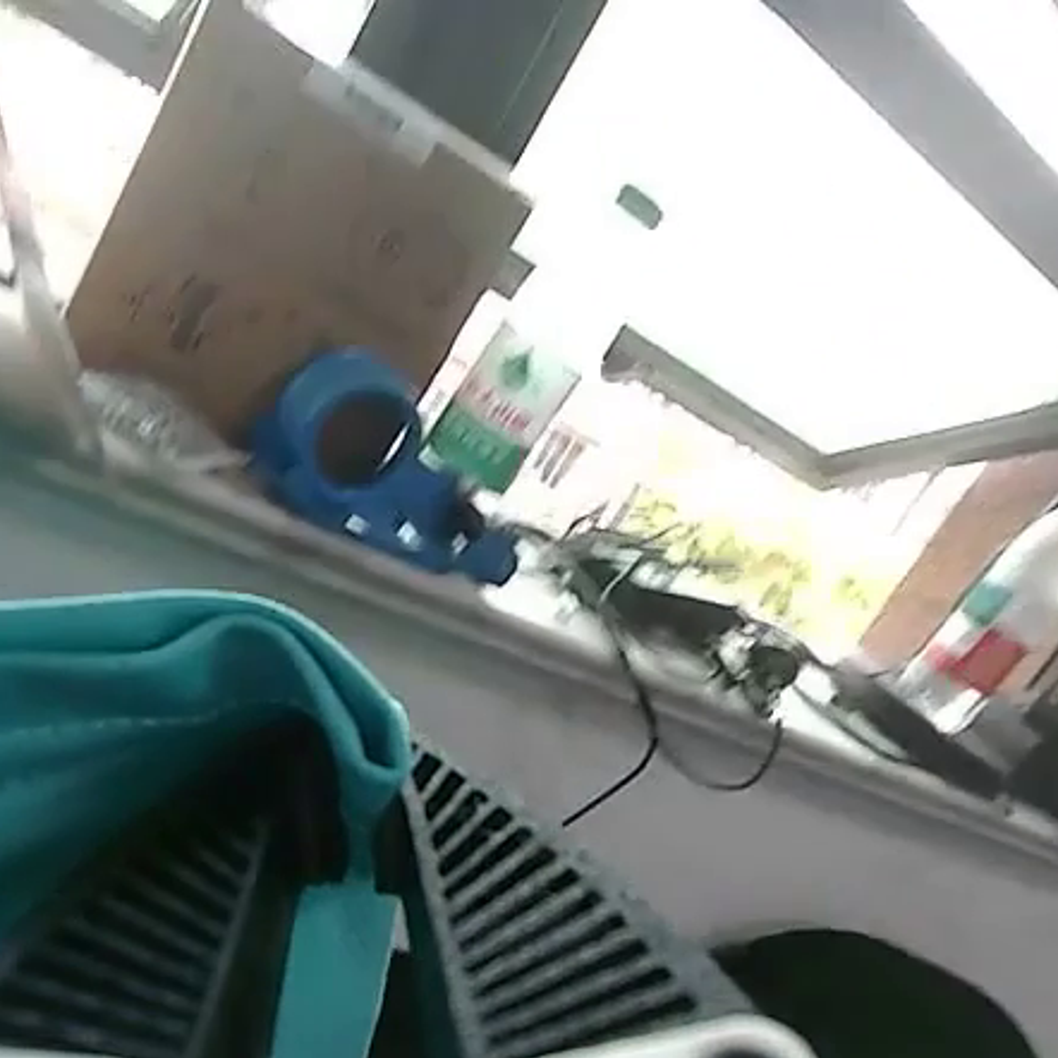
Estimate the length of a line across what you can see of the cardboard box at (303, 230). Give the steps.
Real size ≈ 24.1 cm
Endpoints: (206, 413), (382, 83)
Apparent size = √((382 − 206)² + (413 − 83)²) = 374 px
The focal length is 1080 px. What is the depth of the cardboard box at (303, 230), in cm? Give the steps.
Distance = focal length × real size ÷ apparent size = 1080 × 24.1 ÷ 374 = 69.6 cm
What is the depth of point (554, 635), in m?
0.764
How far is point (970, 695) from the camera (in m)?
1.196
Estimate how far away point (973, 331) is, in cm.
155.1
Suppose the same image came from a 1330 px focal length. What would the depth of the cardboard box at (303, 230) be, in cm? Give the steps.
Distance = focal length × real size ÷ apparent size = 1330 × 24.1 ÷ 374 = 85.7 cm
